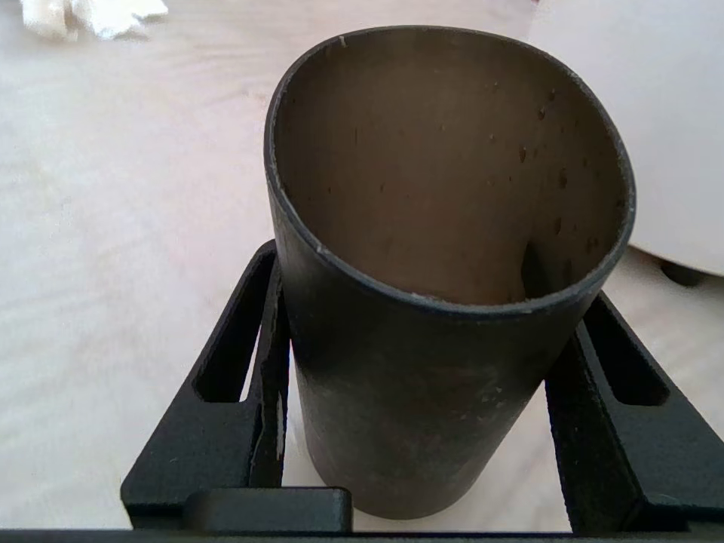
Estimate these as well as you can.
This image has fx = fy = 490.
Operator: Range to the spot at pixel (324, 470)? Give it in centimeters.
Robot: About 14.2 centimeters.
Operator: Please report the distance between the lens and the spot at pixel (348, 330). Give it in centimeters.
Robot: About 8.5 centimeters.
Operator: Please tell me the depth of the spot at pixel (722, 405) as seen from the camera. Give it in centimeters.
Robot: About 19.1 centimeters.
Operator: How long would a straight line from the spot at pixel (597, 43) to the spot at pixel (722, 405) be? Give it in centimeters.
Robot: About 16.4 centimeters.
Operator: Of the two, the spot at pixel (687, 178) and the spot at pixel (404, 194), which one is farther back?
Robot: The spot at pixel (687, 178).
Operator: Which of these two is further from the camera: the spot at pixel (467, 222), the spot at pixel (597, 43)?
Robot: The spot at pixel (597, 43).
